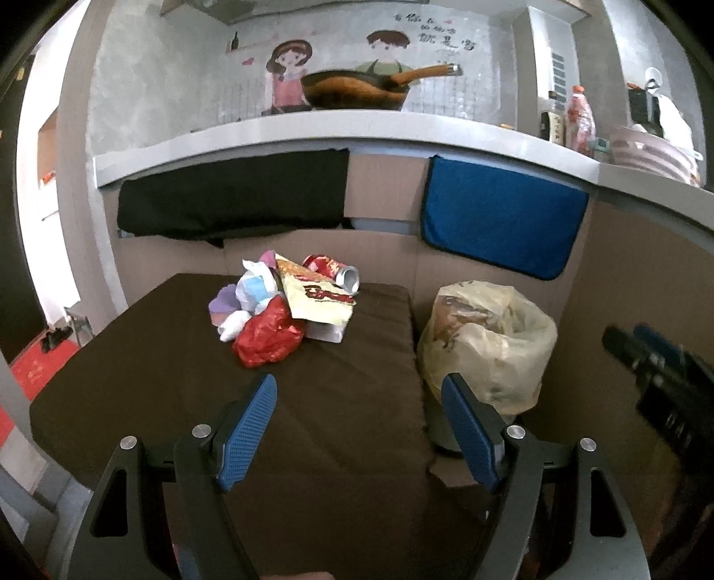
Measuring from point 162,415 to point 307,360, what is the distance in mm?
208

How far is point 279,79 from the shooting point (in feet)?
2.649

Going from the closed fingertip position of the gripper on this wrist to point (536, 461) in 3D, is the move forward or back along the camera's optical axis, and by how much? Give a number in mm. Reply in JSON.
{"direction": "back", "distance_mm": 76}

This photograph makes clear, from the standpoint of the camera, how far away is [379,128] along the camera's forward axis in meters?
0.410

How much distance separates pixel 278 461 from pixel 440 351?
29.1 cm

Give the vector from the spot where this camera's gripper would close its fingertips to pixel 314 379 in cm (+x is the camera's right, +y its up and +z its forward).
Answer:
(-5.3, -6.2, 19.7)

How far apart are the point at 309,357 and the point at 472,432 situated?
1.009ft

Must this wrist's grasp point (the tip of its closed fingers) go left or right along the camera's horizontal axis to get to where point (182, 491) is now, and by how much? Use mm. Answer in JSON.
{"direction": "left", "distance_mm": 43}

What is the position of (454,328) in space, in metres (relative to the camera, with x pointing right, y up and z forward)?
(0.144, -0.040, 0.393)

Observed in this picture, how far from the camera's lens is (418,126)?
400mm

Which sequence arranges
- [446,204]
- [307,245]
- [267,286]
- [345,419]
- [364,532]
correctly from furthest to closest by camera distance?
[307,245], [446,204], [267,286], [345,419], [364,532]

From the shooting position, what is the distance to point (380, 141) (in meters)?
0.443

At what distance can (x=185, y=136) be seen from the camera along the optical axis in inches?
16.99

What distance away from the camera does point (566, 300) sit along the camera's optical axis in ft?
1.770

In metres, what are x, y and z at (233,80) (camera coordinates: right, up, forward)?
(-0.536, 0.948, 0.804)

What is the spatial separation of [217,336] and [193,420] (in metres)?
0.168

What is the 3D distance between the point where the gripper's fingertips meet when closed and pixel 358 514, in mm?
154

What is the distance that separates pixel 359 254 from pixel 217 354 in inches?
13.13

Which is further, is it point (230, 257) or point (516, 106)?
point (516, 106)

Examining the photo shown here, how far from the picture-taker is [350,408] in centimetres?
29.1

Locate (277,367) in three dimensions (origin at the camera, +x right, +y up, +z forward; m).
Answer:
(-0.105, -0.086, 0.342)

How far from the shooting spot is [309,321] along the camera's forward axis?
0.385 m

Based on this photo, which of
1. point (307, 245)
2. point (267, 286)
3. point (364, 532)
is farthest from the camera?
point (307, 245)

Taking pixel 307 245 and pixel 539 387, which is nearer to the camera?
pixel 539 387

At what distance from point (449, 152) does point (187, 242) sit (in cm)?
62.7

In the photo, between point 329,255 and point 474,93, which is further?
point 474,93

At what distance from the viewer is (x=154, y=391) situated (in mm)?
273
